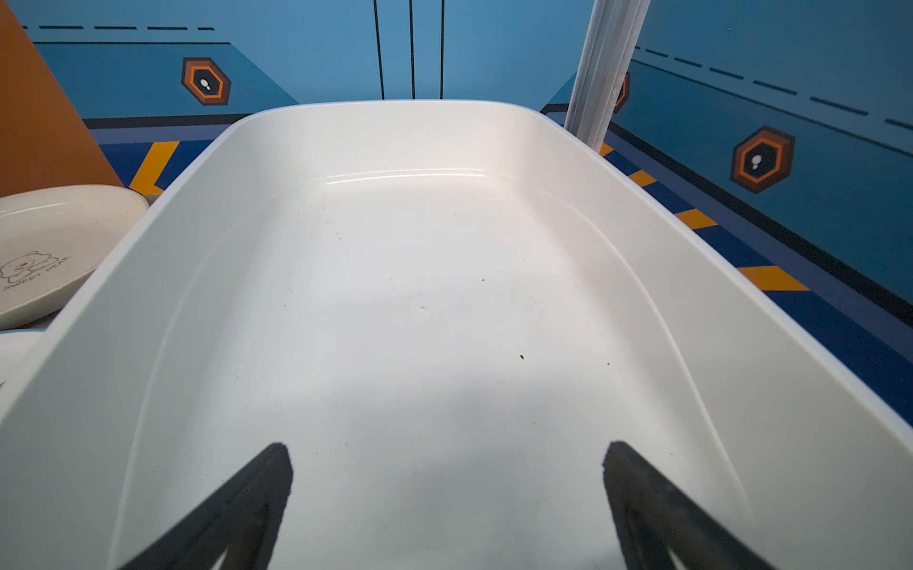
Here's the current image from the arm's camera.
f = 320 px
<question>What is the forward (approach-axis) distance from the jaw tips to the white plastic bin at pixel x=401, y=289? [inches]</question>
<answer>7.2</answer>
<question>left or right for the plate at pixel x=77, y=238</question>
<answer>left</answer>
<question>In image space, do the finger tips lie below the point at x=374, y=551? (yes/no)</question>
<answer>No</answer>
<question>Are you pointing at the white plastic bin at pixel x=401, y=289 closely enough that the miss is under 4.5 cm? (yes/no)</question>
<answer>No</answer>
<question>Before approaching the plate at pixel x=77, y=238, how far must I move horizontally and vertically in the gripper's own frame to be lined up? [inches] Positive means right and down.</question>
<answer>-14.0, 0.9</answer>
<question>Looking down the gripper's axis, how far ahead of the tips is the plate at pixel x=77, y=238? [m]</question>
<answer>0.237</answer>
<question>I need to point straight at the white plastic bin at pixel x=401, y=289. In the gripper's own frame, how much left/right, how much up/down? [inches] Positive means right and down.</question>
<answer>-1.4, 1.9</answer>
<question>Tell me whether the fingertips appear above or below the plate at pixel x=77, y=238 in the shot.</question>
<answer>Below</answer>
